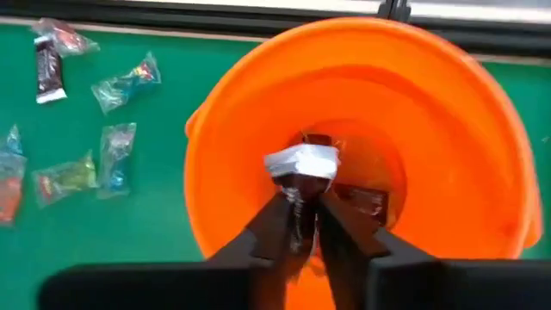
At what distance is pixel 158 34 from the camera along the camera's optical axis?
0.960 feet

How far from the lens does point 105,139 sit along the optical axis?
28.6cm

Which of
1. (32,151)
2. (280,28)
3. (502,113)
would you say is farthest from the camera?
(32,151)

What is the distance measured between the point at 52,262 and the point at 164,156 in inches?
6.28

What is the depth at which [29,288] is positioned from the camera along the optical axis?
0.924 ft

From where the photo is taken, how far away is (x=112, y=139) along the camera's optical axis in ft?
0.926

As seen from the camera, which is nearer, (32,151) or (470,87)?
(470,87)

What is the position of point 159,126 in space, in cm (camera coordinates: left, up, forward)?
(12.0, 2.8, 27.7)

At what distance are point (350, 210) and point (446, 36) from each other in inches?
8.15

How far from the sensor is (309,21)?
254 millimetres

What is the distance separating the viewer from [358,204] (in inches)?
8.26

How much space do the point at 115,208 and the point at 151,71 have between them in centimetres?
14.2

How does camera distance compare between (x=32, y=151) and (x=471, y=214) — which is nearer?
(x=471, y=214)

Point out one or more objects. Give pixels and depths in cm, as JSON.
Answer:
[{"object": "orange bucket", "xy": [448, 129], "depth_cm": 14.4}, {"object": "silvery-white wrapped candy", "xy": [300, 161], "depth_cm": 9.9}]

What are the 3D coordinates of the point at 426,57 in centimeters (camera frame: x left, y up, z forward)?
(-6.8, 4.6, 13.1)

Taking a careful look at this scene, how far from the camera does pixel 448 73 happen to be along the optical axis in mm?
130

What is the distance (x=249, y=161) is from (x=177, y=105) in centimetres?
14.7

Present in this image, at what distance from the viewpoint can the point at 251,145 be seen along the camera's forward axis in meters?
0.165
